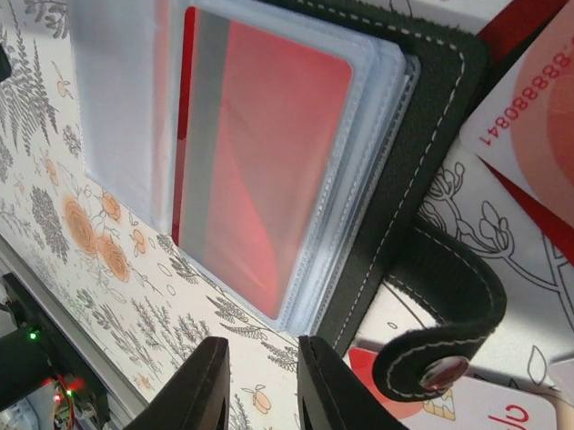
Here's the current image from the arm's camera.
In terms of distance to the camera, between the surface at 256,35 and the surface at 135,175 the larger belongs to the surface at 135,175.
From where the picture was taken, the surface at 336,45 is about 0.086 m away.
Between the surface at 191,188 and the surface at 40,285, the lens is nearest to the surface at 191,188.
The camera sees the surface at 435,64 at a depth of 0.081 m.
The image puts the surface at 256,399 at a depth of 0.179 m.
